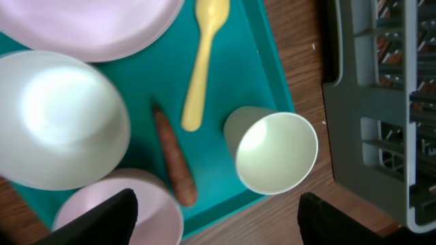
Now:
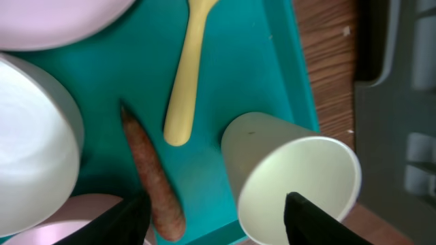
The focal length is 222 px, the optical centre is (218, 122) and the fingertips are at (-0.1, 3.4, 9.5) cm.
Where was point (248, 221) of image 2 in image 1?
[245, 173]
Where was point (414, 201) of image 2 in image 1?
[370, 170]
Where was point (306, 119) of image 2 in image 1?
[286, 108]
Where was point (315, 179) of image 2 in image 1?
[289, 144]
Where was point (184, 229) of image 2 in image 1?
[195, 199]
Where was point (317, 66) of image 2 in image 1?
[293, 72]
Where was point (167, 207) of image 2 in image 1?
[184, 177]
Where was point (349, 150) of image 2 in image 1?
[308, 122]
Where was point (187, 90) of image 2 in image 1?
[199, 89]
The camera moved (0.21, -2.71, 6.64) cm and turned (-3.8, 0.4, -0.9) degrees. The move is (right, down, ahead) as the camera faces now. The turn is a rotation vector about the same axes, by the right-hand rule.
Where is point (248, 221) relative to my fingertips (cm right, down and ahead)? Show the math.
Match in image 1: (245, 173)
Lens distortion: small
Corrected for the turn = (245, 173) rotated by (3.8, -0.4, 0.9) degrees = (242, 158)
Shift in y = 158 - 221 = -63 px
Pixels from centre = 158 - 122 = 36 px
Depth = (focal length * move down - pixels from centre * move ahead) / shift = (222 * (-2.71) - 36 * 6.64) / (-63) = (-601.62 - 239.04) / (-63) = -840.66 / (-63) = 13.3 cm
Right of the camera = (x - centre x) * depth / focal length = (248 - 218) * 13.3 / 222 = 1.8 cm
Down from the camera = (y - centre y) * depth / focal length = (221 - 122) * 13.3 / 222 = 5.9 cm
Offset = (right, down, depth) - fingertips = (1.8, 5.9, 13.3) - (-0.1, 3.4, 9.5) = (1.9, 2.5, 3.8) cm
Between the fingers? no
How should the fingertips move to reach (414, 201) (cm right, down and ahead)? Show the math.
Match in image 1: (370, 170)
Lens distortion: small
Corrected for the turn = (370, 170) rotated by (3.8, -0.4, 0.9) degrees = (365, 157)
Shift in x = 365 - 414 = -49 px
Pixels from centre = 365 - 218 = 147 px
Depth = (focal length * move right - pixels from centre * move ahead) / shift = (222 * 0.21 - 147 * 6.64) / (-49) = (46.62 - 976.08) / (-49) = -929.46 / (-49) = 19.0 cm
Right of the camera: about 17.0 cm
Down from the camera: about 6.8 cm
Offset = (right, down, depth) - fingertips = (17.0, 6.8, 19.0) - (-0.1, 3.4, 9.5) = (17.1, 3.4, 9.5) cm
Between the fingers? no
